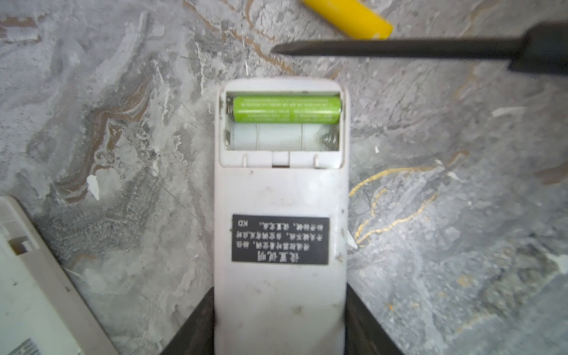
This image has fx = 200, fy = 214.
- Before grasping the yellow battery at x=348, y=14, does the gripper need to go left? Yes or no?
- no
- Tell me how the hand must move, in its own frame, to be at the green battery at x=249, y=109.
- left 0.4 inches, then up 3.0 inches, then forward 0.9 inches
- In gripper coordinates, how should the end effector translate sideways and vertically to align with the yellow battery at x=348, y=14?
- right 1.2 inches, then up 4.3 inches
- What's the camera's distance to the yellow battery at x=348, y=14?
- around 3.2 inches
